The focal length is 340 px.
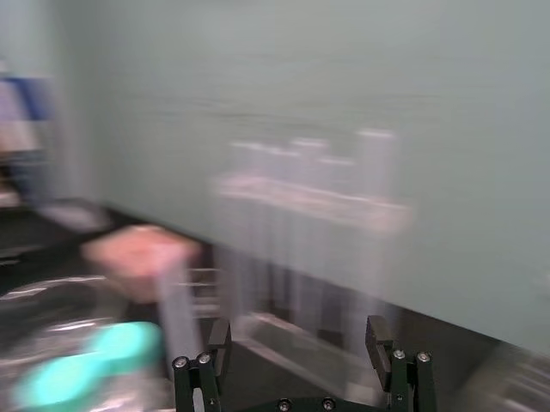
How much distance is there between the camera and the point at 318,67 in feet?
2.16

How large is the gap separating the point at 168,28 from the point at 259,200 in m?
0.77

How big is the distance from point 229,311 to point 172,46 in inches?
29.31

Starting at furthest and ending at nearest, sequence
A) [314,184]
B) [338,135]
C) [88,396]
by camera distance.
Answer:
[338,135]
[314,184]
[88,396]

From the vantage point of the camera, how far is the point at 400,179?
25.16 inches

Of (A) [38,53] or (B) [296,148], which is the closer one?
(B) [296,148]

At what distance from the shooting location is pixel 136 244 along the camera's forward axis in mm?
476

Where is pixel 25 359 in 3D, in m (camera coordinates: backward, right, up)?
(-0.261, -0.197, -0.115)

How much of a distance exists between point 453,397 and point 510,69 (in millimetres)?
455

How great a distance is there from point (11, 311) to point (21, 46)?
5.203 feet

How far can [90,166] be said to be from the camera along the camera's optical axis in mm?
1375

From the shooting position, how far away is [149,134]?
1.06m

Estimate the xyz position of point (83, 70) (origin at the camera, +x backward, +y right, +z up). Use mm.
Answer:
(-1162, -674, 488)

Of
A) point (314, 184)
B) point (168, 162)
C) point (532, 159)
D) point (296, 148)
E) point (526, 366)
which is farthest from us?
point (168, 162)

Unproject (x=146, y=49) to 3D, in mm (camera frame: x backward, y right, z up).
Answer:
(-933, -366, 452)

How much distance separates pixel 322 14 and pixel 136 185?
884mm

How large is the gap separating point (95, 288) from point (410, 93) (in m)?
0.55

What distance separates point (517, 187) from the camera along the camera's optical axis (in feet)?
1.74

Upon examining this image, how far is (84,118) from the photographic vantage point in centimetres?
126.9

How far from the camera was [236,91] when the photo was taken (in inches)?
31.39

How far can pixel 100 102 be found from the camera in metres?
1.17

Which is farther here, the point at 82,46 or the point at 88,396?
the point at 82,46

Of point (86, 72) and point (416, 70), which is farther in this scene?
point (86, 72)
